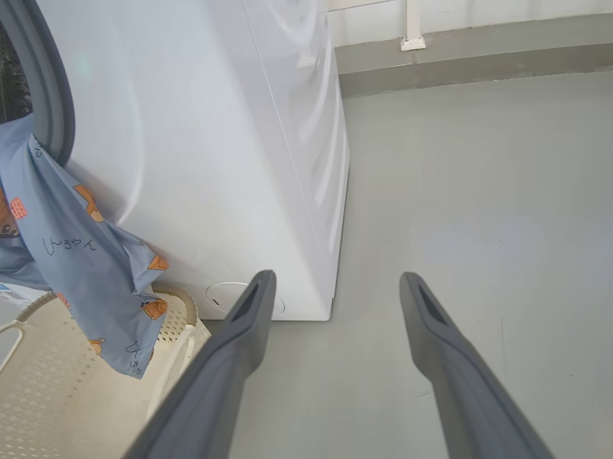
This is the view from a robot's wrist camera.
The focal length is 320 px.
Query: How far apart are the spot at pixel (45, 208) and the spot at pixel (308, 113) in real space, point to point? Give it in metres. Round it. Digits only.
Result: 0.28
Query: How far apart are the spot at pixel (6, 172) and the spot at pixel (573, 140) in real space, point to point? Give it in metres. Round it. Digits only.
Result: 0.90
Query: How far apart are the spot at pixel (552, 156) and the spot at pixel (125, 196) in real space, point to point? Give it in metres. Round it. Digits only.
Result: 0.73
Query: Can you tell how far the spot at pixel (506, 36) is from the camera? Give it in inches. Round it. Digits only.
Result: 32
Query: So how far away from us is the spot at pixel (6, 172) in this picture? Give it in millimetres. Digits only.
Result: 306
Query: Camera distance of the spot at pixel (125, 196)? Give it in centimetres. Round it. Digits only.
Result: 32
